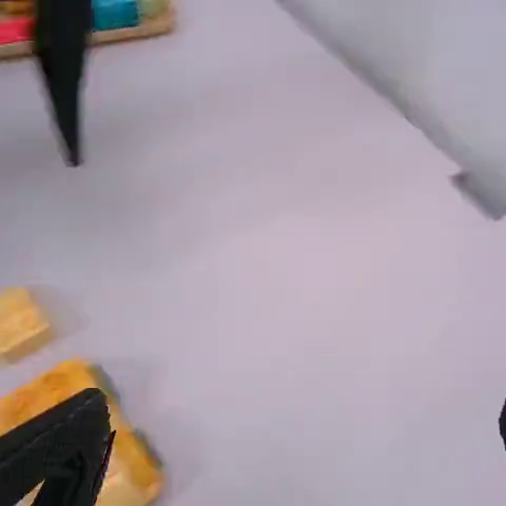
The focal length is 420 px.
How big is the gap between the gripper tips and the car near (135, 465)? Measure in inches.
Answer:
The separation between the fingertips and the car near (135, 465) measures 6.5 inches.
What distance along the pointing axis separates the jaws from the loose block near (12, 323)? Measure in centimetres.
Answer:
Along the tool axis, the loose block near (12, 323) sits beyond the tool tip by 13.9 centimetres.
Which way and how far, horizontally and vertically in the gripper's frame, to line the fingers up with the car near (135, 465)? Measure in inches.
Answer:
The alignment correction needed for the car near (135, 465) in the tool frame is 3.5 inches to the left and 4.6 inches down.
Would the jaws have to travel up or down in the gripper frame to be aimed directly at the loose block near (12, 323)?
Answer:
For pointing at the loose block near (12, 323), the required vertical shift in the gripper's frame is down.
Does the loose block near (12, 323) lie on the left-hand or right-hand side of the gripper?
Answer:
To grasp the loose block near (12, 323), the jaws have to slide left.
